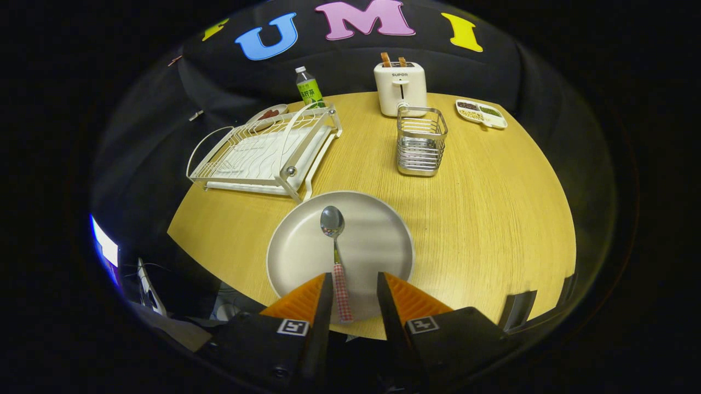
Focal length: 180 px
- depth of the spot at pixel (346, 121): 45 cm
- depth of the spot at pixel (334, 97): 61 cm
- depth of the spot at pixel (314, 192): 32 cm
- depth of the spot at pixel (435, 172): 27 cm
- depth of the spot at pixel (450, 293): 17 cm
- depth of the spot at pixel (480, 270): 18 cm
